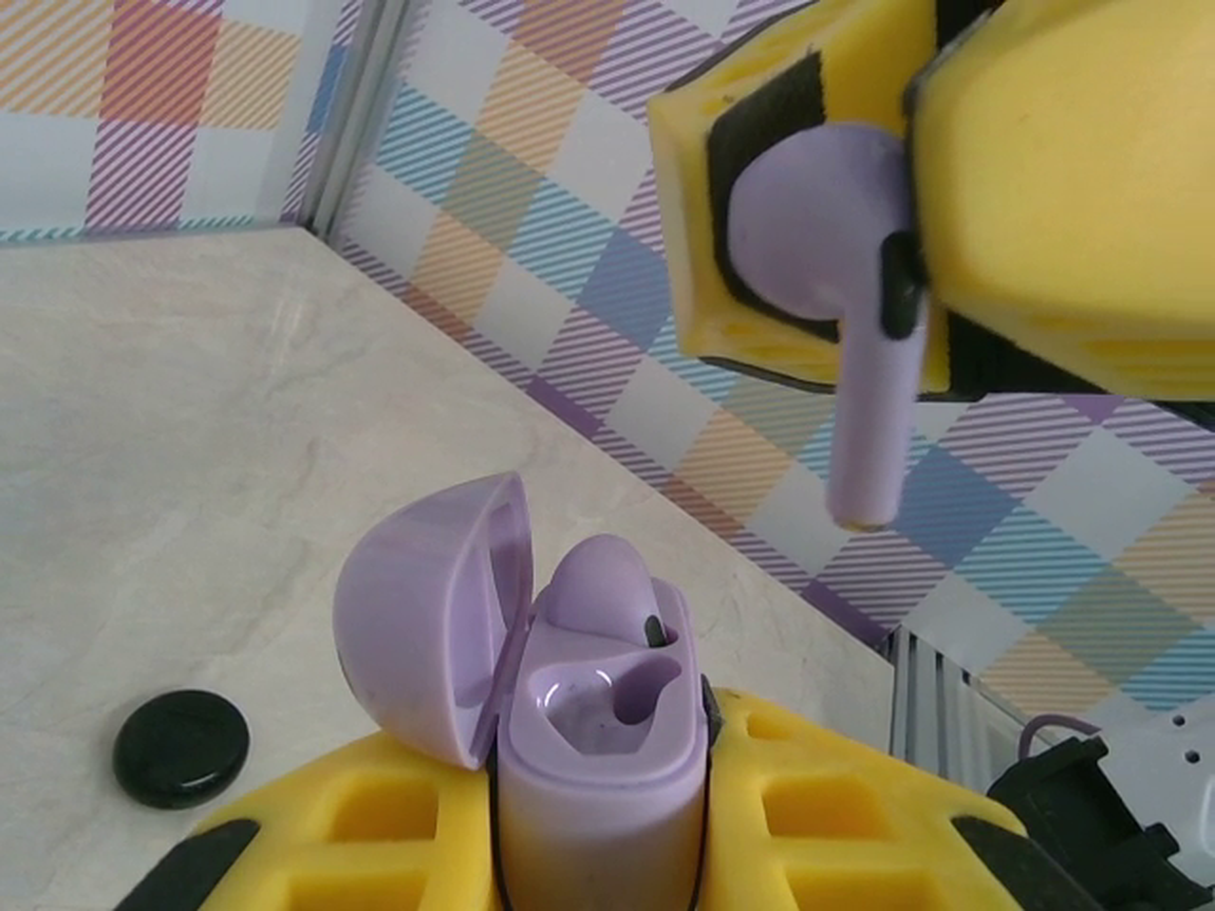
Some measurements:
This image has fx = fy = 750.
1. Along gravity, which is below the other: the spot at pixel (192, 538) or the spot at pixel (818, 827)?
spot at pixel (192, 538)
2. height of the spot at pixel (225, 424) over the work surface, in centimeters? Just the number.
0.0
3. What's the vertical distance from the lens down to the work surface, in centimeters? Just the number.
32.4
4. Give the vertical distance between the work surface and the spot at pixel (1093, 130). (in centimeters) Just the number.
33.2
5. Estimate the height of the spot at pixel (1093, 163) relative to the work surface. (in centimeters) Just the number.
33.1
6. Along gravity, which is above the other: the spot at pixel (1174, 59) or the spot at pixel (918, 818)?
spot at pixel (1174, 59)
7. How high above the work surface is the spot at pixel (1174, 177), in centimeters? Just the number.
33.3
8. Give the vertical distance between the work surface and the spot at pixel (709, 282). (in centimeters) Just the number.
30.9
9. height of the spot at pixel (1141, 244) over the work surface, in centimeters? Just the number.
32.8
